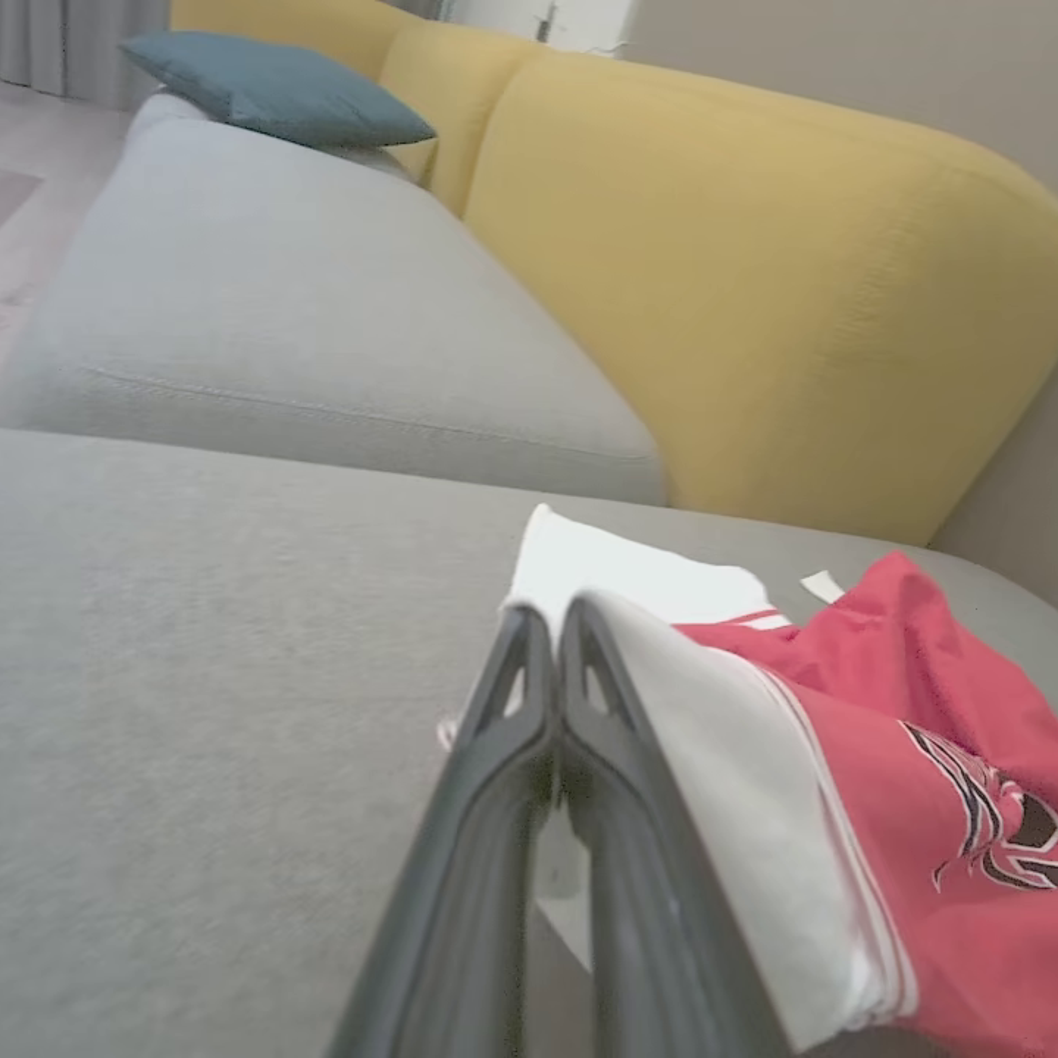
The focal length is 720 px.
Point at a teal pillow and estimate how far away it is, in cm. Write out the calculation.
Pixel: (274, 90)
Edges: (122, 48), (434, 131)
Size in the image = sqrt((434 - 122)^2 + (131 - 48)^2) = 323 px
Physical size: about 65.3 cm
Distance from the camera = focal length * physical size / size in the image = 720 * 65.3 / 323 = 145.6 cm
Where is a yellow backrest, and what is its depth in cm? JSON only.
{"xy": [803, 266], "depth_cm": 63.6}
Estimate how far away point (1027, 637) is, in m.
0.530
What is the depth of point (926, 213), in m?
0.580
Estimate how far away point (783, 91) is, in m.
1.134
